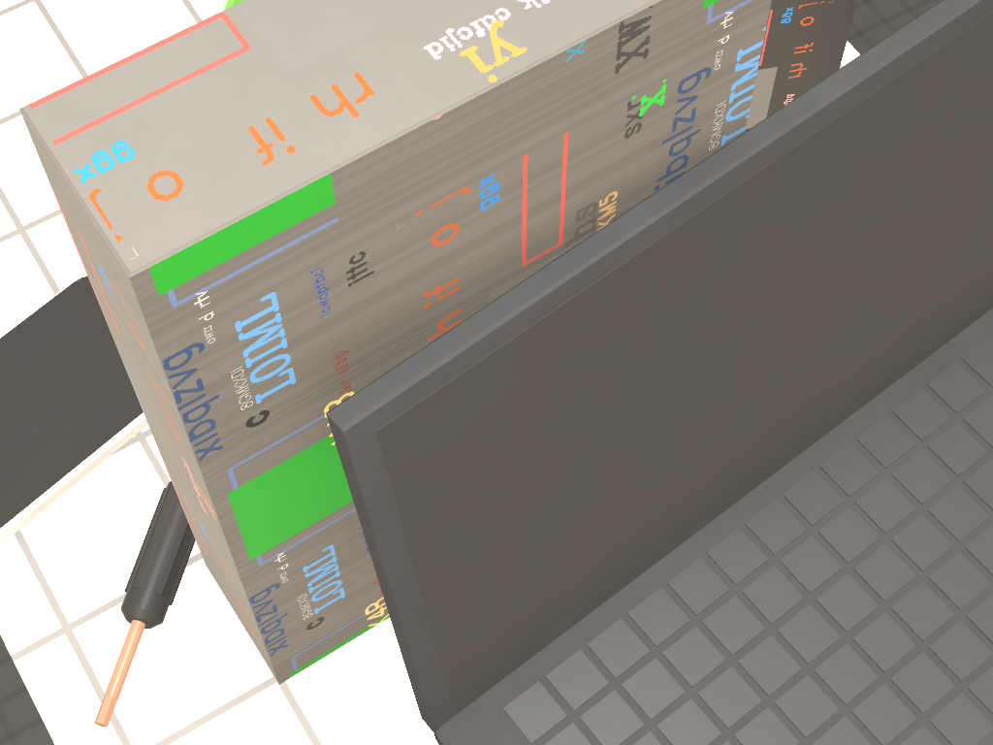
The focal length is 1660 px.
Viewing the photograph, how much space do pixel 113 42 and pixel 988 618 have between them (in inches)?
17.60

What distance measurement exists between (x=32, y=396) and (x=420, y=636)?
212 mm

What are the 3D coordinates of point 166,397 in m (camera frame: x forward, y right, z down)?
(0.423, -0.084, 0.006)

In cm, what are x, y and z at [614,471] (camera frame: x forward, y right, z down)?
(53.6, 3.8, 3.2)

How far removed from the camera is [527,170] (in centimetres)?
42.2

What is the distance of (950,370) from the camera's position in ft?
2.114

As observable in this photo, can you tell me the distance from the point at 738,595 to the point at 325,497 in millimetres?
177

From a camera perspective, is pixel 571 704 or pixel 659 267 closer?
pixel 659 267

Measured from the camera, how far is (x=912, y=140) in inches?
20.55

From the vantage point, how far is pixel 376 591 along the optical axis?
22.90 inches

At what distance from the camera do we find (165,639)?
23.85 inches

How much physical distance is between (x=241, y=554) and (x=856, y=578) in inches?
9.22

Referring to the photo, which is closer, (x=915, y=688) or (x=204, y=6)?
(x=915, y=688)

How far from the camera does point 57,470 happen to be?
63.1cm

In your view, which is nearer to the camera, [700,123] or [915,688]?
[700,123]

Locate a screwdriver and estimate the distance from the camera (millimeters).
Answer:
(150, 586), 598 millimeters

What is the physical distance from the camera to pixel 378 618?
603mm

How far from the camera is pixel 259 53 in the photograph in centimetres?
38.9
